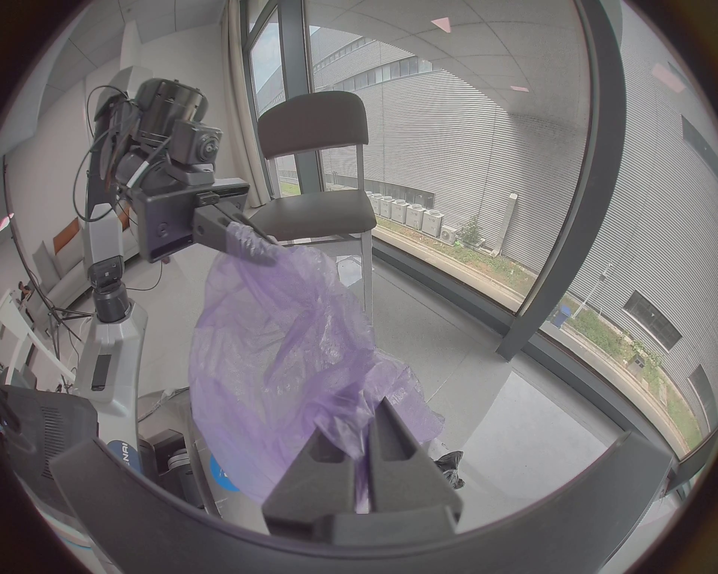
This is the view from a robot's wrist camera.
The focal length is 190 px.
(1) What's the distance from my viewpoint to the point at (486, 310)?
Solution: 66.3 centimetres
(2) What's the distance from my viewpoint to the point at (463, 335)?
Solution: 66.5 centimetres
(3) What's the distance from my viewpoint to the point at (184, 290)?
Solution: 105.3 centimetres
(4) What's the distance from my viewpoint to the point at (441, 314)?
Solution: 75.0 centimetres
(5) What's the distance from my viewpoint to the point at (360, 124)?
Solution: 54.8 centimetres
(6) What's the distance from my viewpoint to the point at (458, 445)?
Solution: 39.8 centimetres
